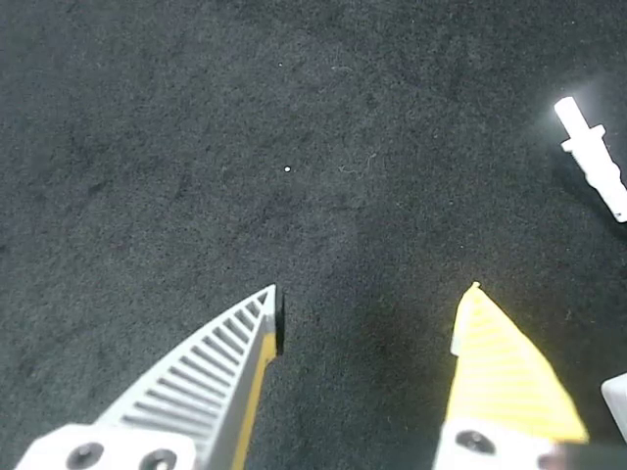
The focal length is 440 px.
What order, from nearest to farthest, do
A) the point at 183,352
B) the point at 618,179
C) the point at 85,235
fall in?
the point at 183,352
the point at 618,179
the point at 85,235

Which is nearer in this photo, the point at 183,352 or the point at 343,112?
the point at 183,352

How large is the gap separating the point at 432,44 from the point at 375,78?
0.100ft

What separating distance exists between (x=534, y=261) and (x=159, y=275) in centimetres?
15.2

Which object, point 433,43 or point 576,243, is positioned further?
point 433,43

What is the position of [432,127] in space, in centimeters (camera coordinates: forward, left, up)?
(19.3, -5.6, 4.4)

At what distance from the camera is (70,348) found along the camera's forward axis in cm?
18.2

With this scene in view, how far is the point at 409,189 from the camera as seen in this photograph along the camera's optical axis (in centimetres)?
18.7

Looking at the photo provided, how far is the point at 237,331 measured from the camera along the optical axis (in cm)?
11.1

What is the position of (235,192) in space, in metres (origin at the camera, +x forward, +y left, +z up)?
(0.193, 0.029, 0.016)

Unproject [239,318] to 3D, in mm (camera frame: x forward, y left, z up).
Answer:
(118, 17, -24)

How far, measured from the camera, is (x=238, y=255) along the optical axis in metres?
0.186

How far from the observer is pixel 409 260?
7.10 inches

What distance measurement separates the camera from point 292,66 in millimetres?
204

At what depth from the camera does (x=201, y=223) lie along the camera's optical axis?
0.191 metres

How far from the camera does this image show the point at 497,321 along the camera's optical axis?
0.382ft

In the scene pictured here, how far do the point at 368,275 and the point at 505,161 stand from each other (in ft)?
0.246

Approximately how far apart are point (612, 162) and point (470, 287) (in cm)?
8.0

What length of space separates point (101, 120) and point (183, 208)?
0.058 m

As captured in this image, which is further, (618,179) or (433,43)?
(433,43)

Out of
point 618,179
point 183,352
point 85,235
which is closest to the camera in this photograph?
point 183,352

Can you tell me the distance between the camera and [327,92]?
0.200 meters

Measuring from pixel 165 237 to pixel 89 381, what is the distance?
6.4cm
